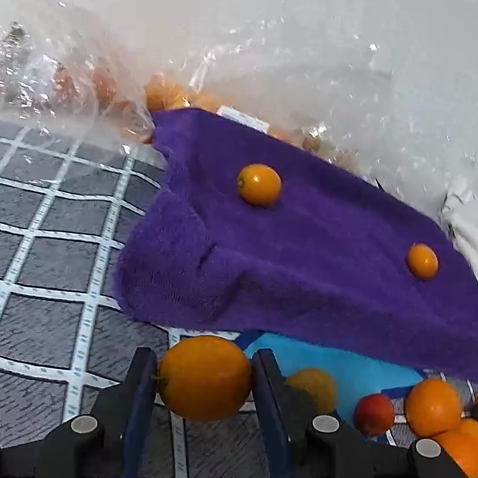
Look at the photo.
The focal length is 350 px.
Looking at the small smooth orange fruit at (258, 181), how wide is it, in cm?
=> Probably around 3.4cm.
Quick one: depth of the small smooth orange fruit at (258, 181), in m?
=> Roughly 0.254m.
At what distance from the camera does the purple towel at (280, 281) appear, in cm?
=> Roughly 16.3cm from the viewpoint.
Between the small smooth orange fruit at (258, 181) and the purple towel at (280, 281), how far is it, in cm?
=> They're about 11.6cm apart.
